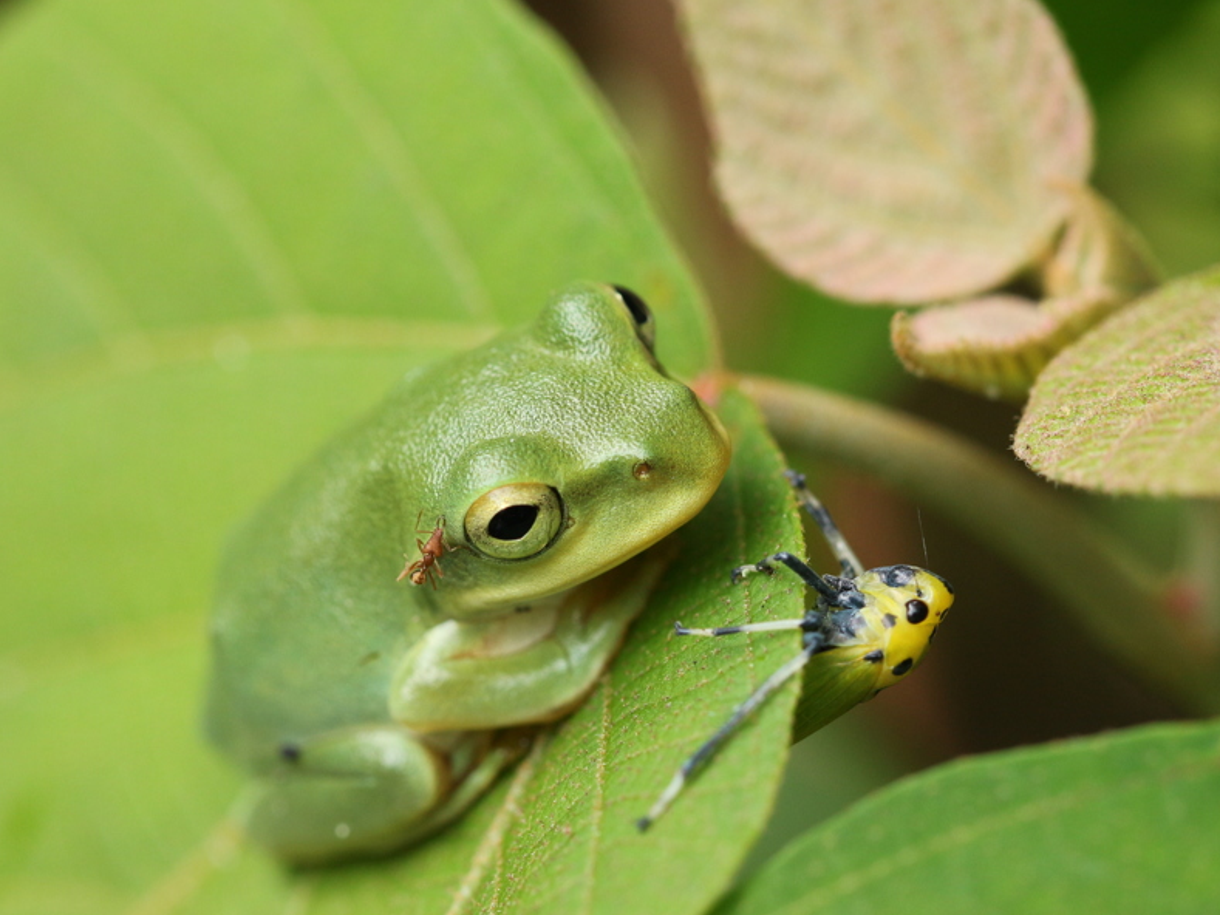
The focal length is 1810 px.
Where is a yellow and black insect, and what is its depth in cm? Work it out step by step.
Location: (835, 639)
Endpoints: (639, 823), (917, 566)
Span in the image = √((917 - 639)² + (823 - 566)²) = 379 px
Actual span ≈ 1.6 cm
Depth = focal length × actual span / span in the image = 1810 × 1.6 / 379 = 7.6 cm
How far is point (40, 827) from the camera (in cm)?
10.6
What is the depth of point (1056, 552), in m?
0.091
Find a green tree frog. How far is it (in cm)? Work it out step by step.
Location: (497, 602)
Endpoints: (249, 826), (653, 322)
Span in the image = √((653 - 249)² + (826 - 322)²) = 646 px
Actual span ≈ 3.1 cm
Depth = focal length × actual span / span in the image = 1810 × 3.1 / 646 = 8.7 cm
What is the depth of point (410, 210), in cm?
10.1
